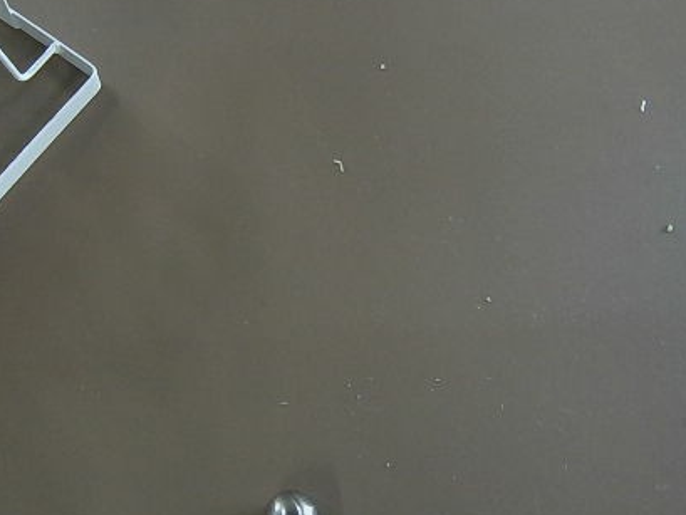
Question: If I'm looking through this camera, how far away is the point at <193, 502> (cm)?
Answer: 34.9

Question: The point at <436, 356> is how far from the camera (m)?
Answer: 0.383

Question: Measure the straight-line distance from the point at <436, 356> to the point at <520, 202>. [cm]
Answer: 9.5

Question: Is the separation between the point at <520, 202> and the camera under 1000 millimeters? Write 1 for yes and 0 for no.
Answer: 1

